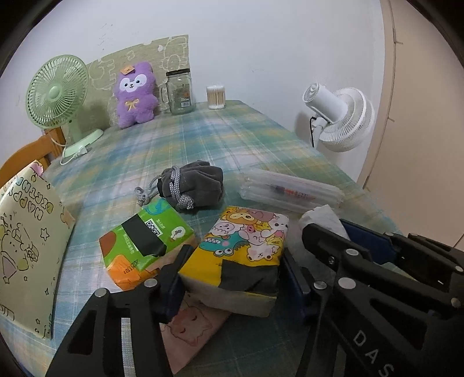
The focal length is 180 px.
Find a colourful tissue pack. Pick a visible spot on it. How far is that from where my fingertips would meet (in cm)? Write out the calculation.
Where the fingertips would meet: at (233, 249), depth ≈ 13.1 cm
Colourful tissue pack: at (231, 273), depth ≈ 8.5 cm
Ahead = object depth - fingertip depth = 8.5 - 13.1 = -4.6 cm
Right of the fingertips ≈ -0.1 cm
Down from the fingertips ≈ 0.0 cm
Distance = √(ahead² + right² + down²) = √((-4.6)² + (-0.1)² + 0.0²) = 4.6 cm
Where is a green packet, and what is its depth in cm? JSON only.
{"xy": [148, 241], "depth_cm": 11.7}
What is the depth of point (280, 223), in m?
0.12
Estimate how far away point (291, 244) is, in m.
0.14
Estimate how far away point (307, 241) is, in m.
0.11
